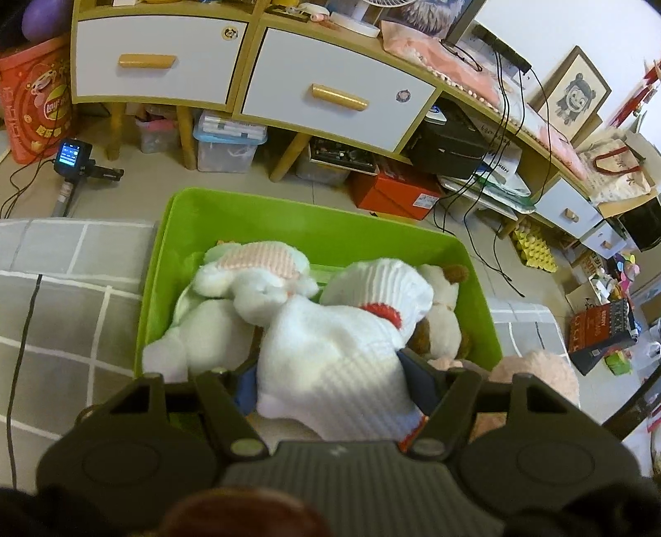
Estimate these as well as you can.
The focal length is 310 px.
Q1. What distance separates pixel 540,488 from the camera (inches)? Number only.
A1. 1.5

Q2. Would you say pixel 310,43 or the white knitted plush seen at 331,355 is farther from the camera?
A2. pixel 310,43

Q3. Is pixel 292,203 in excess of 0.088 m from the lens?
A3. Yes

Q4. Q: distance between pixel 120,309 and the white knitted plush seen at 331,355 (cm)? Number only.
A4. 16.7

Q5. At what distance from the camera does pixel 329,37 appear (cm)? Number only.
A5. 43.6

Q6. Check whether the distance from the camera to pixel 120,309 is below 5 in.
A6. No

